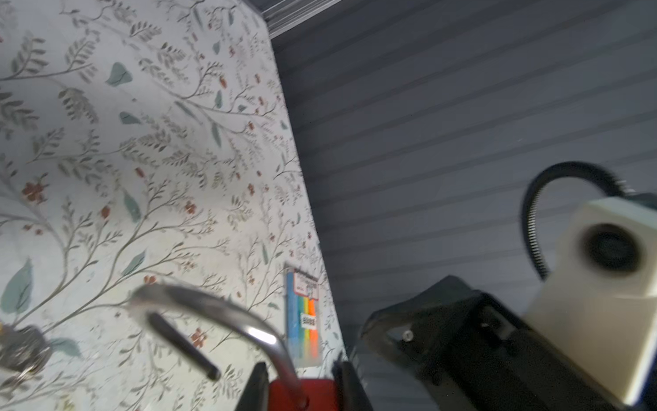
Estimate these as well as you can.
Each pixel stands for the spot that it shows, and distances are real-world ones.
[request] How long would a straight line from the point at (252, 18) to the point at (173, 210) be?
[reply] It's about 43.0cm.
[request] More than 30cm between the camera and the point at (252, 18)? (Y/N)
[reply] Y
[request] At what distance from the camera does the point at (37, 375) appear?
[reply] Around 16.4cm.
[request] Find which of the point at (173, 210) and the point at (330, 16) lies farther from the camera.
[reply] I think the point at (330, 16).
